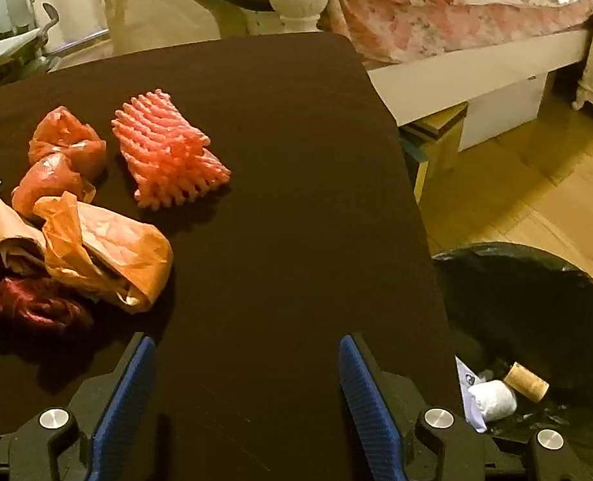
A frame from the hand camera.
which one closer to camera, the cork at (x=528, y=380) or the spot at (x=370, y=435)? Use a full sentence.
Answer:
Between the cork at (x=528, y=380) and the spot at (x=370, y=435), the one closer to the camera is the spot at (x=370, y=435).
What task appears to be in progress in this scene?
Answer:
Clearing rubbish from the table
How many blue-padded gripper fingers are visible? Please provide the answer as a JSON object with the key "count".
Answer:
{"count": 2}
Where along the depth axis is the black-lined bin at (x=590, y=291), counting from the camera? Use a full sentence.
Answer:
Measured from the camera, the black-lined bin at (x=590, y=291) is 0.295 metres away.
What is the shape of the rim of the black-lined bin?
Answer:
Round
